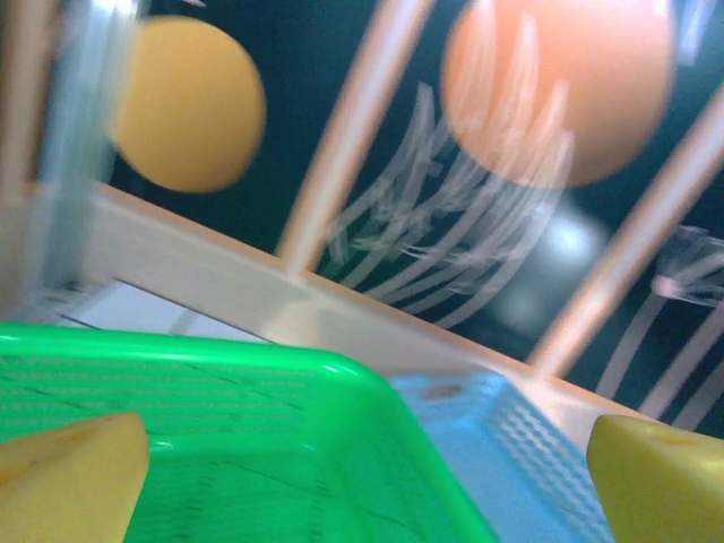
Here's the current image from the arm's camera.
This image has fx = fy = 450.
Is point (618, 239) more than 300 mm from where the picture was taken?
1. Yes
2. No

1

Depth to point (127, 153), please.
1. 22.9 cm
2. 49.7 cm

2

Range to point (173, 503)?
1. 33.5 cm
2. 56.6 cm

1

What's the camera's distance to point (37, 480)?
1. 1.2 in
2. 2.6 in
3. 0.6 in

2

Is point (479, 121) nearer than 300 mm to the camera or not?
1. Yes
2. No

2

